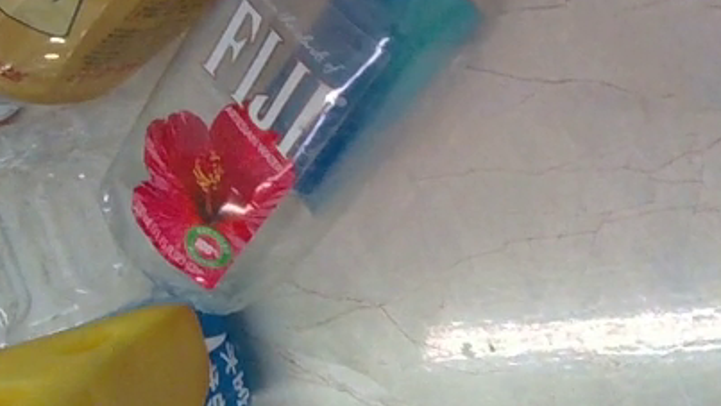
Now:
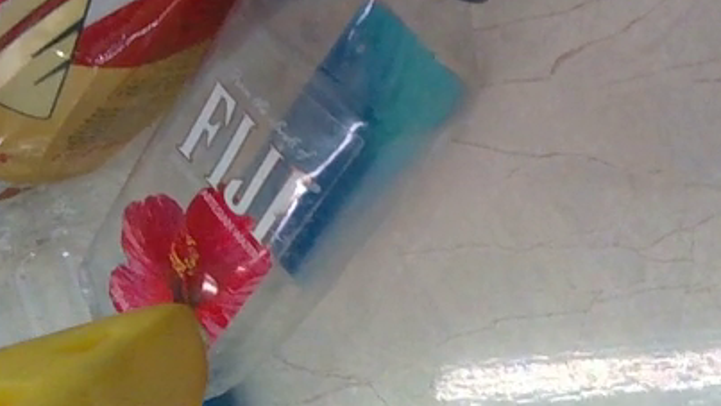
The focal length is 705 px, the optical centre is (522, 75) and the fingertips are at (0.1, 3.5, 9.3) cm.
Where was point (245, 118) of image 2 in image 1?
[271, 34]
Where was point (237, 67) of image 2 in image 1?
out of view
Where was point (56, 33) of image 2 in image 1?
out of view
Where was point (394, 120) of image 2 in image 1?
[418, 37]
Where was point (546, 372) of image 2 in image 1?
[556, 292]
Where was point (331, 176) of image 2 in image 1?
[358, 90]
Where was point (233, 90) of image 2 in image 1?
[259, 5]
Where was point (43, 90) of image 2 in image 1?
[61, 8]
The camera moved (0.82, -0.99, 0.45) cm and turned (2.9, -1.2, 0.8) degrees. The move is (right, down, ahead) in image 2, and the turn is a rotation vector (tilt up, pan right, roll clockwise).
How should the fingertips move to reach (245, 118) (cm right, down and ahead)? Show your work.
Match in image 1: (271, 34)
Lens distortion: small
With the camera's turn undone = (271, 34) rotated by (-2.9, 1.2, -0.8) degrees = (288, 73)
Shift in y = 73 - 118 = -45 px
Pixels from centre = 73 - 75 = -2 px
Depth = (focal length * move down - pixels from centre * move ahead) / shift = (705 * (-0.99) - (-2) * 0.45) / (-45) = (-697.95 - (-0.9)) / (-45) = -697.05 / (-45) = 15.5 cm
Right of the camera = (x - centre x) * depth / focal length = (245 - 522) * 15.5 / 705 = -6.1 cm
Down from the camera = (y - centre y) * depth / focal length = (118 - 75) * 15.5 / 705 = 0.9 cm
From the fingertips = (right, down, depth) - fingertips = (-6.1, 0.9, 15.5) - (0.1, 3.5, 9.3) = (-6.2, -2.6, 6.2) cm
If I closed now, would that point be between the fingertips? no
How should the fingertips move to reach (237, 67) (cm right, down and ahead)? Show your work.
Match in image 1: out of view, so can't triangulate
Depth ~ 15.5 cm
Right of the camera = (x - centre x) * depth / focal length = (237 - 522) * 15.5 / 705 = -6.3 cm
Down from the camera = (y - centre y) * depth / focal length = (67 - 75) * 15.5 / 705 = -0.2 cm
From the fingertips = (right, down, depth) - fingertips = (-6.3, -0.2, 15.5) - (0.1, 3.5, 9.3) = (-6.4, -3.7, 6.2) cm
If I closed now, would that point be between the fingertips? no
